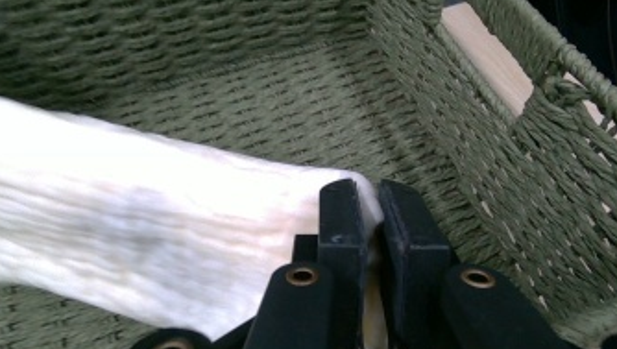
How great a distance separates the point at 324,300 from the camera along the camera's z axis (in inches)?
2.47

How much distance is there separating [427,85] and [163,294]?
0.629 ft

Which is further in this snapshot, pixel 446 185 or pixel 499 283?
pixel 446 185

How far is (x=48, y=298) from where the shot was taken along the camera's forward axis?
22.0 centimetres

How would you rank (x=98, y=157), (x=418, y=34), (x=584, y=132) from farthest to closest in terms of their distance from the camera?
(x=418, y=34), (x=584, y=132), (x=98, y=157)

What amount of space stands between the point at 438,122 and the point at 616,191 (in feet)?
0.400

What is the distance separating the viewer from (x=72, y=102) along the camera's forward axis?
0.949ft

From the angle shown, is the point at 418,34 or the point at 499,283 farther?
the point at 418,34

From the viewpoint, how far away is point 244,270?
0.128 metres

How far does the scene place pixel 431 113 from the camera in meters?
0.254

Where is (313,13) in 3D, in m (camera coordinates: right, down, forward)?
(0.004, -0.117, 0.294)

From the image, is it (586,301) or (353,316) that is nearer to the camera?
(353,316)

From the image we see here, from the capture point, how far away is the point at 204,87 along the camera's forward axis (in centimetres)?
30.0

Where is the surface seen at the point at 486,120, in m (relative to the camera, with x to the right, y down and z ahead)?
(0.090, -0.027, 0.200)

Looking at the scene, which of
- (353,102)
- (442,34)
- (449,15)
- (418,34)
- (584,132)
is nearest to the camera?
(584,132)

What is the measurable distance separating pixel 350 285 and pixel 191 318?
0.085 meters

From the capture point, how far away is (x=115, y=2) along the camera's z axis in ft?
0.812

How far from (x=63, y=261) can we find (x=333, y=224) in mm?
113

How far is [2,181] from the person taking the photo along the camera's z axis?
118mm

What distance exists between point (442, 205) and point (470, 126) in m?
0.048

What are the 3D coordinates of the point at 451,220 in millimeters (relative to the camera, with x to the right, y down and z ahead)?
(82, 26, 225)

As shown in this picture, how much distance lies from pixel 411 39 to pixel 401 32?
0.041 feet

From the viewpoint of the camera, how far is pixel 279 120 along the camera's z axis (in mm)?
277
